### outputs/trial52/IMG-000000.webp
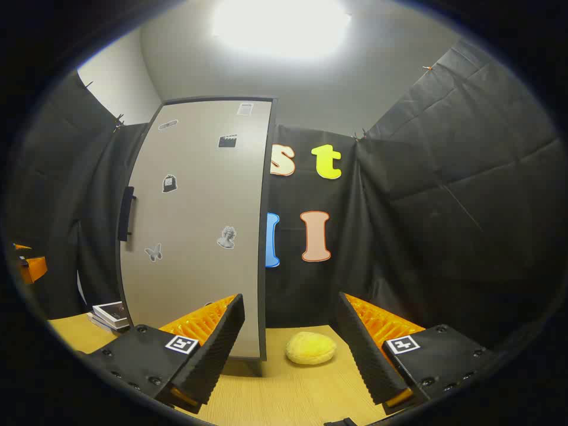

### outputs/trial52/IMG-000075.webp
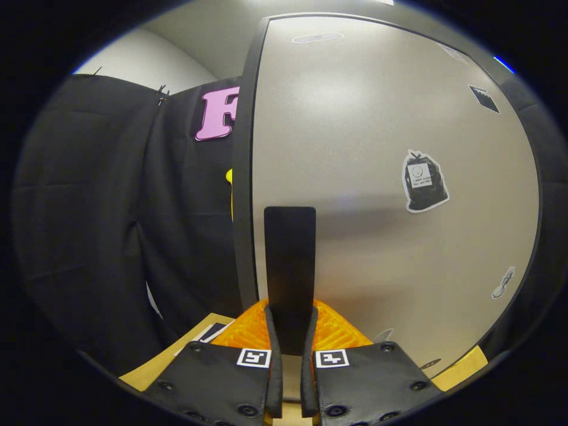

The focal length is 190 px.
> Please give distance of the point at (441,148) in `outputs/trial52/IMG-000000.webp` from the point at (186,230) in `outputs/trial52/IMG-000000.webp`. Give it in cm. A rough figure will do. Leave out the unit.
81
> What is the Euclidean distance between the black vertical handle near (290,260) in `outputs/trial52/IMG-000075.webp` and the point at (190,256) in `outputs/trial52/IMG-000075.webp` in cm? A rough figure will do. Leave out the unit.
87
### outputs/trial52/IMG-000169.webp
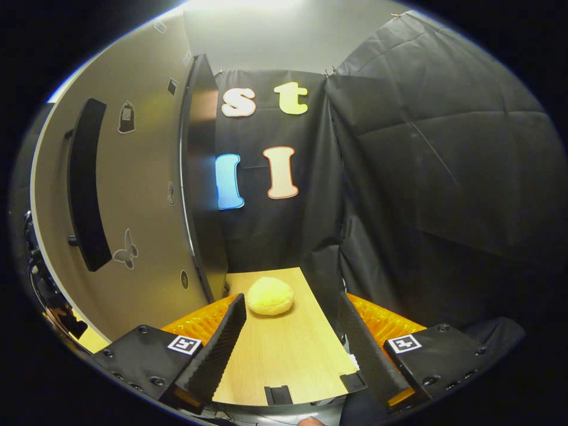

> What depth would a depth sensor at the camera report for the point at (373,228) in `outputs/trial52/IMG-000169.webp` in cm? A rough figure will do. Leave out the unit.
75
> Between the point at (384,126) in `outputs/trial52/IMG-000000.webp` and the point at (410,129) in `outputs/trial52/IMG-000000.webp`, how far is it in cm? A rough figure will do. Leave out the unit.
23
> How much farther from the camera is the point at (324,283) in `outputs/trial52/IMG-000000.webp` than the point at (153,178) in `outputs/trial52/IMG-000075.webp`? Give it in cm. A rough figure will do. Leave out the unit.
16
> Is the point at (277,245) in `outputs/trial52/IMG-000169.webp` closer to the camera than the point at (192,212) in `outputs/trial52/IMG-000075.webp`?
no
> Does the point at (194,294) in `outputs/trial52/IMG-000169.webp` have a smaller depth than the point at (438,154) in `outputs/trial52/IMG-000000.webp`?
yes
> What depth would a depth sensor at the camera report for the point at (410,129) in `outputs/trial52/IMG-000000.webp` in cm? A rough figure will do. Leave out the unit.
60
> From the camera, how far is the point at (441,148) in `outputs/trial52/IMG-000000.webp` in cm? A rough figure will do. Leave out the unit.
44
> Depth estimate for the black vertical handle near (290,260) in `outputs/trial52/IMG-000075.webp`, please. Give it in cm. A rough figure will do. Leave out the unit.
12
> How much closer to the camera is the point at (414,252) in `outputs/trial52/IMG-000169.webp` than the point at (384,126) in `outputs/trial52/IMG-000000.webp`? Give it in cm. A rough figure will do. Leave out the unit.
29
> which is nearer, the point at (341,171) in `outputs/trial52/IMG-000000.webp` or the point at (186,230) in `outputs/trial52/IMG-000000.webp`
point at (186,230) in `outputs/trial52/IMG-000000.webp`
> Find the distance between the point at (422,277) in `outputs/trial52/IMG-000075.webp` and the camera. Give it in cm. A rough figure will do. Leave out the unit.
12
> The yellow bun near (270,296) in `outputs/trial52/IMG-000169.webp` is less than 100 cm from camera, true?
yes
